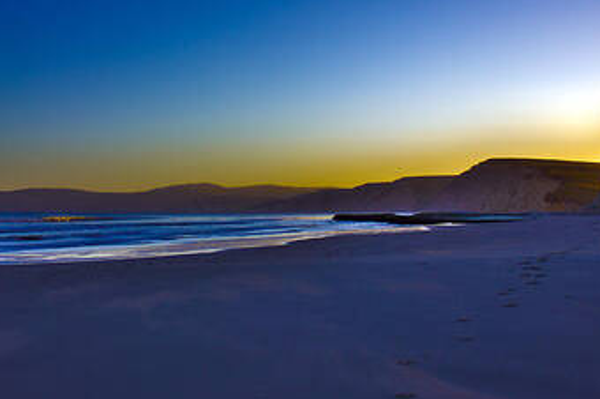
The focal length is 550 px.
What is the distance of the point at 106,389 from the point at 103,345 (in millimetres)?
1280

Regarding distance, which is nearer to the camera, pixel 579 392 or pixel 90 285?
pixel 579 392

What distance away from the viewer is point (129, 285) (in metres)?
9.14

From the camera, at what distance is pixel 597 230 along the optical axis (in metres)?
20.8

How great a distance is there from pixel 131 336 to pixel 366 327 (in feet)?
7.37

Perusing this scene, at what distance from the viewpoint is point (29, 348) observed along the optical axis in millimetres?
4800

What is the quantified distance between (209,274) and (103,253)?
897 cm

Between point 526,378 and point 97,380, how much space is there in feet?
9.47

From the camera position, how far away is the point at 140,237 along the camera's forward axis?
2893 cm

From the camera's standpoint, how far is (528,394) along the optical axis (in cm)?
350

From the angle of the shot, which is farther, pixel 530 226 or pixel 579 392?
pixel 530 226

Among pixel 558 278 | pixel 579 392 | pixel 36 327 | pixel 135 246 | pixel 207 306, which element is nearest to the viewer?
pixel 579 392

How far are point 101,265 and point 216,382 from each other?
993 centimetres

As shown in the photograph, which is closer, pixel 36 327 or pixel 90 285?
pixel 36 327

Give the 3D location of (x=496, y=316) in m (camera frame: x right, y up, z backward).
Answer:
(1.90, -1.13, -5.70)

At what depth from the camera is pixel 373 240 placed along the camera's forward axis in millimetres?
20474

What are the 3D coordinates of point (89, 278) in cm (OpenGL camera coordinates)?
(-410, -152, -1037)

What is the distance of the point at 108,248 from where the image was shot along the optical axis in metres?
20.8

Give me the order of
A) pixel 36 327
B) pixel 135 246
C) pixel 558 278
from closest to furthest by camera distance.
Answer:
1. pixel 36 327
2. pixel 558 278
3. pixel 135 246

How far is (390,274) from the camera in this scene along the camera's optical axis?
31.5 ft

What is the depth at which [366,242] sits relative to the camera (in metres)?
19.7

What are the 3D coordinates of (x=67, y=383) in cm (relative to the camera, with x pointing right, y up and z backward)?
(-164, -129, -381)

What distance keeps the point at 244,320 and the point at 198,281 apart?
366 centimetres
